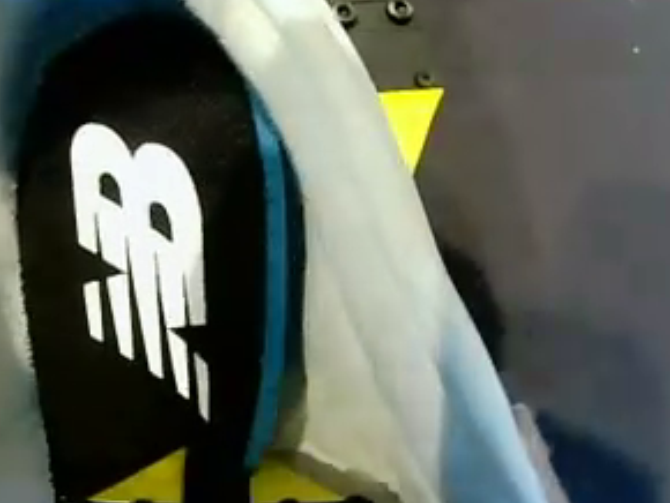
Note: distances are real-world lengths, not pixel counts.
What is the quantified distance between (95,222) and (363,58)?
6.3 cm

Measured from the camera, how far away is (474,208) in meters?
0.133

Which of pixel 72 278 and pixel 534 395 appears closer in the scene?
pixel 72 278

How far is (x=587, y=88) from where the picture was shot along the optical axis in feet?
0.444

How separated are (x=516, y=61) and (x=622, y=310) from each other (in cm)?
8.0

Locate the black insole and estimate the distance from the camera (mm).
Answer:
(139, 229), 91 mm

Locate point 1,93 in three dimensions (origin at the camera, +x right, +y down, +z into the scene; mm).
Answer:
(-61, -32, 73)

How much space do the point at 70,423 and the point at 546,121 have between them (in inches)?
6.04

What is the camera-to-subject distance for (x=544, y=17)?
0.138 metres

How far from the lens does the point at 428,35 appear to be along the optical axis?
137 mm

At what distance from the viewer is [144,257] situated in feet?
0.301

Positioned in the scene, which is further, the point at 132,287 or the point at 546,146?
the point at 546,146

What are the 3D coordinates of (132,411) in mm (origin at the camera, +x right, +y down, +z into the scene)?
(-43, 36, 96)

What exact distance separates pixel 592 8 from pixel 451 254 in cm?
10.5

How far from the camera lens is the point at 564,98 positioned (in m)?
0.135

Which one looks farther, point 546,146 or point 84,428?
point 546,146

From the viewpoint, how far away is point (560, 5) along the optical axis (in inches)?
5.43

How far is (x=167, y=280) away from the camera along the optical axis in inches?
3.64
